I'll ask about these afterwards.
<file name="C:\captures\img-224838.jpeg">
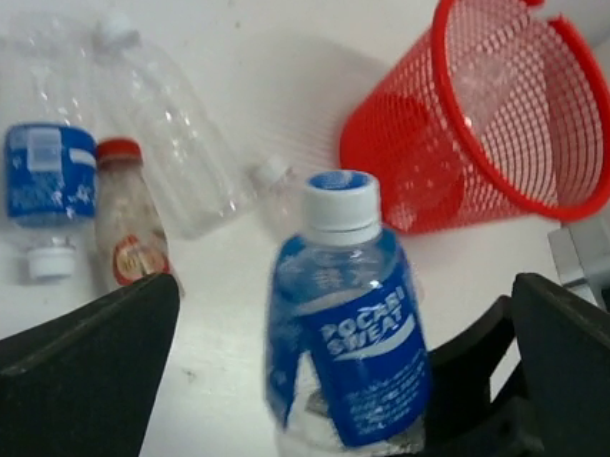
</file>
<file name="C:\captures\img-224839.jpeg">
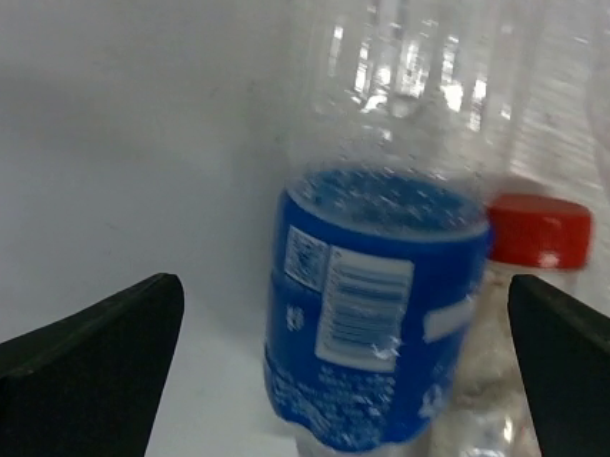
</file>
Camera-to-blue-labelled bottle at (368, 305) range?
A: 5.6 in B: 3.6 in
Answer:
A: 5.6 in
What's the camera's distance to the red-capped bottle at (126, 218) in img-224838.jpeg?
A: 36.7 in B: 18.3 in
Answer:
B: 18.3 in
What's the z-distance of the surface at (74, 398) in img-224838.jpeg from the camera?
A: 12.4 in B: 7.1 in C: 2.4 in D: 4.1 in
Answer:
D: 4.1 in
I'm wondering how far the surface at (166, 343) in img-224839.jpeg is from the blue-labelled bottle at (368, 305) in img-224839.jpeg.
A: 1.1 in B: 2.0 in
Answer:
B: 2.0 in
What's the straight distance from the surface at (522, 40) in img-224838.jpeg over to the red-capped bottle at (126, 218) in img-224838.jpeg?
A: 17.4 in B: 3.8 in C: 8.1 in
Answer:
A: 17.4 in
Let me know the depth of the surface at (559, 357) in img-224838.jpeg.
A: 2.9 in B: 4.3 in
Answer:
B: 4.3 in
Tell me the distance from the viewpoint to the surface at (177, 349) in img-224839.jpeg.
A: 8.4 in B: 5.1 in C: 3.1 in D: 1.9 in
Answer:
A: 8.4 in
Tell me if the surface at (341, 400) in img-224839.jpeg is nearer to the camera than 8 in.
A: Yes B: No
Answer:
A: Yes
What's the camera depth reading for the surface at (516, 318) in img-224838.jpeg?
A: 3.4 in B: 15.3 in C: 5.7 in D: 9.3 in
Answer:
C: 5.7 in
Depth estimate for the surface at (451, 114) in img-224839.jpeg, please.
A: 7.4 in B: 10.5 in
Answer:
A: 7.4 in
